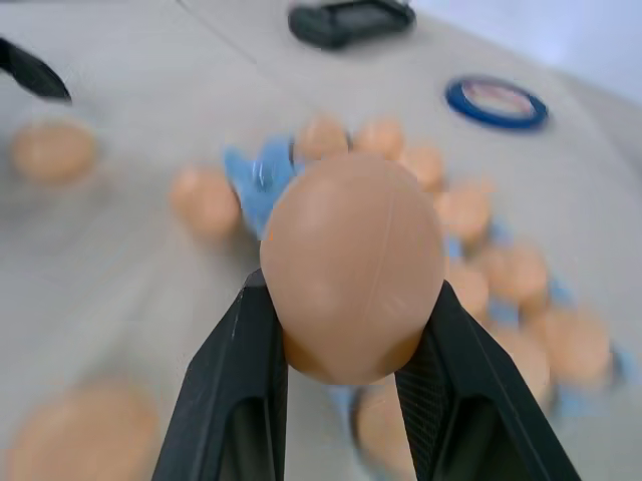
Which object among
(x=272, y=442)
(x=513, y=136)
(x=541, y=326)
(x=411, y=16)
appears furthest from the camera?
(x=411, y=16)

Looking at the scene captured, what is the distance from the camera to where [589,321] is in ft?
0.627

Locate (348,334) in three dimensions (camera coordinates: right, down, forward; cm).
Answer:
(0.5, 1.6, 6.5)

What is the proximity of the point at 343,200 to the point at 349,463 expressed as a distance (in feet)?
0.462

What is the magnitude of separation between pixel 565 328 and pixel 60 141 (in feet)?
1.075

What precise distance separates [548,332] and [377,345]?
16.0 centimetres

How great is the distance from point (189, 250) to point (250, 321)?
201mm

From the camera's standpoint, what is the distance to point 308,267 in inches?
2.58

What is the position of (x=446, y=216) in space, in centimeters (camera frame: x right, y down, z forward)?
(8.0, -1.4, 24.3)

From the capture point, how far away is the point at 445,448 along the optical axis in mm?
63

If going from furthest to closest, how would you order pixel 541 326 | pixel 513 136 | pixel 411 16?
pixel 411 16, pixel 513 136, pixel 541 326

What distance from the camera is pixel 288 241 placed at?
2.69 inches

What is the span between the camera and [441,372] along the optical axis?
6.1 cm

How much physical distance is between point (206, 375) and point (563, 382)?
18.4cm

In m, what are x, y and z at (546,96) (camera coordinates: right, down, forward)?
(0.285, -0.179, 0.487)

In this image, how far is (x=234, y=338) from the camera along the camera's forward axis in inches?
2.49

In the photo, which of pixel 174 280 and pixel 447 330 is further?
pixel 174 280

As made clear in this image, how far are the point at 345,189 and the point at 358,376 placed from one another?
0.106 ft

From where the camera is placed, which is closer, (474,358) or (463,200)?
(474,358)

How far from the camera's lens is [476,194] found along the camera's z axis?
249mm

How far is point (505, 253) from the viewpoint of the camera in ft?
0.709

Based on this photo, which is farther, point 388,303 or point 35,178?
point 35,178

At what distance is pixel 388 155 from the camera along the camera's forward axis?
296 millimetres
